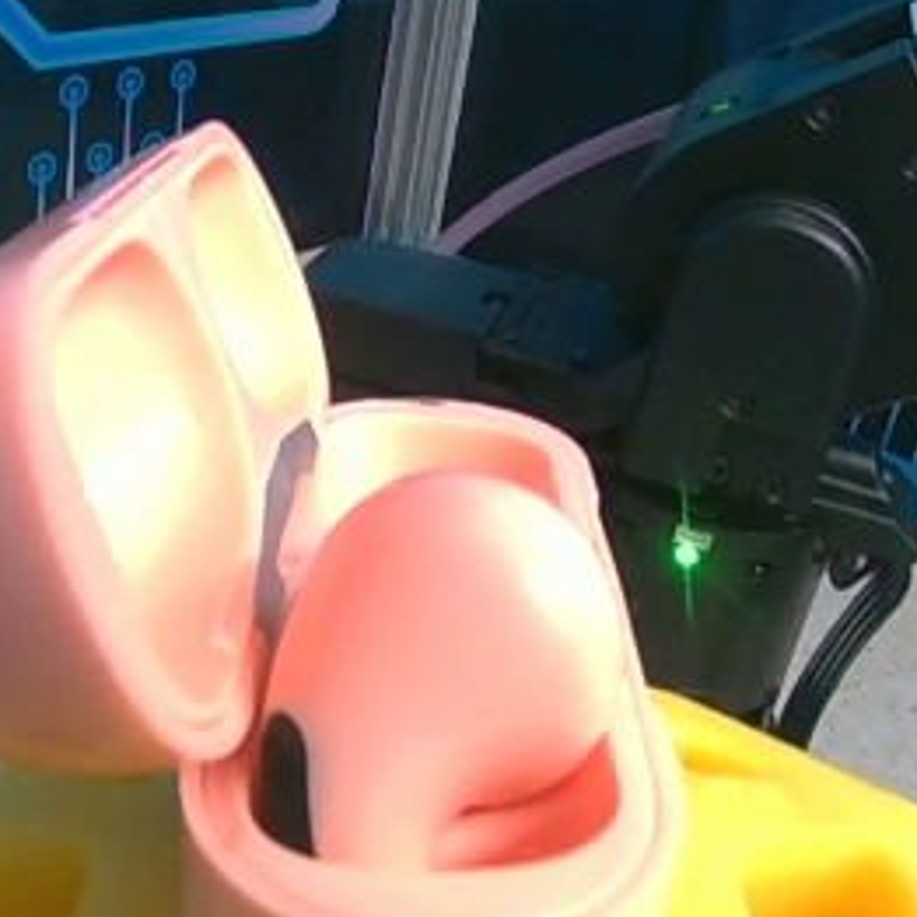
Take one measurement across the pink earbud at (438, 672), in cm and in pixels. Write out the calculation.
Real size ≈ 1.7 cm
Endpoints: (277, 646), (615, 702)
Size in the image = √((615 - 277)² + (702 - 646)²) = 343 px
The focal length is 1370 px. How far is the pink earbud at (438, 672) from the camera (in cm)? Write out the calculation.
Depth = focal length × real size / size in the image = 1370 × 1.7 / 343 = 6.8 cm
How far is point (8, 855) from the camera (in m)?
0.074
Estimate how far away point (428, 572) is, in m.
0.065
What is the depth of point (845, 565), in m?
0.269
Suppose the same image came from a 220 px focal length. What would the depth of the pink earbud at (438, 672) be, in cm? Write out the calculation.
Depth = focal length × real size / size in the image = 220 × 1.7 / 343 = 1.1 cm
